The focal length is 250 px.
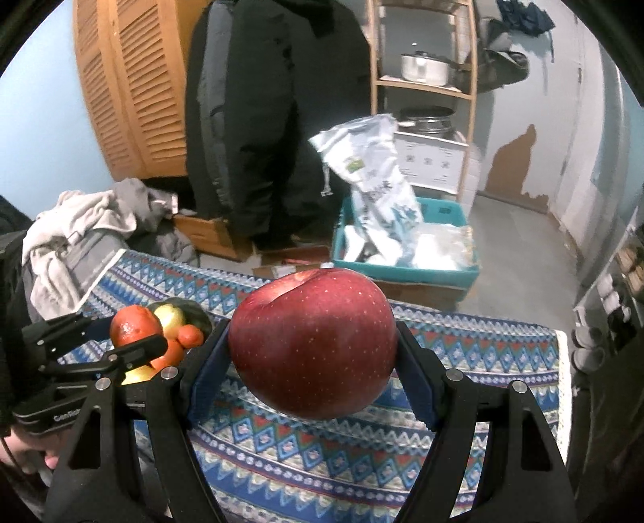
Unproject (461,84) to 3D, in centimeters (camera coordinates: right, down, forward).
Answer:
(47.4, -55.5, 52.8)

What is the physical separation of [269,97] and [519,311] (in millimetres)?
1134

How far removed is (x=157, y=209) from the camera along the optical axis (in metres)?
0.85

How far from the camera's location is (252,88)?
0.44m

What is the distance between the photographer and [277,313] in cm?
8.9

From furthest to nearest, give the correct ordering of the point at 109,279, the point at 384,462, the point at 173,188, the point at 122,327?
1. the point at 173,188
2. the point at 109,279
3. the point at 384,462
4. the point at 122,327

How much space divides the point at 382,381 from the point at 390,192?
57.0 centimetres

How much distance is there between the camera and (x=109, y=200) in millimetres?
574

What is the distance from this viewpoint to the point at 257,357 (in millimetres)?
89

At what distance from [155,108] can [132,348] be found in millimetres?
848

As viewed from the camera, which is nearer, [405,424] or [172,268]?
[405,424]

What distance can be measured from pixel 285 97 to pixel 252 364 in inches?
21.95

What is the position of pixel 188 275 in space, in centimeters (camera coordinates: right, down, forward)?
(-27.4, 3.4, 50.6)

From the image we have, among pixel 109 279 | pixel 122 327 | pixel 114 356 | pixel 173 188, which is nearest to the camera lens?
pixel 114 356

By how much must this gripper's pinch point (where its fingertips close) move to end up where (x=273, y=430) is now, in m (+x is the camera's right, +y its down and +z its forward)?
(-0.055, 0.201, 0.156)

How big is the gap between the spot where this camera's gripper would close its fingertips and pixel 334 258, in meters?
0.41

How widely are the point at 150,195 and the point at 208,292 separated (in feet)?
2.42

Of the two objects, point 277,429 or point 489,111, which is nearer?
point 277,429

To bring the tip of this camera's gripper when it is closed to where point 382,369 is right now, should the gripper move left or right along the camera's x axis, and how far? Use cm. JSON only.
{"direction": "right", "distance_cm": 2.8}

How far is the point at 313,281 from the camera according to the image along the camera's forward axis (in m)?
0.10

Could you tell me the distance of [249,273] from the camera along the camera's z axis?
1005 mm

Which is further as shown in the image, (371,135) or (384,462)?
(371,135)

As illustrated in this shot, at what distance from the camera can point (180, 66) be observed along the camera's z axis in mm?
474

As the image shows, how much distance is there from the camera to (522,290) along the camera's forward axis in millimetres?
799

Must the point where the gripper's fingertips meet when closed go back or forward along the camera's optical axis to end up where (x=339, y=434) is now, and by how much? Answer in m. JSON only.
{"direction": "forward", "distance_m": 0.157}

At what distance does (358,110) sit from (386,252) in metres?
0.39

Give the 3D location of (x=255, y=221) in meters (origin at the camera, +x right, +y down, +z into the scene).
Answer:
(-0.150, -0.104, 0.652)
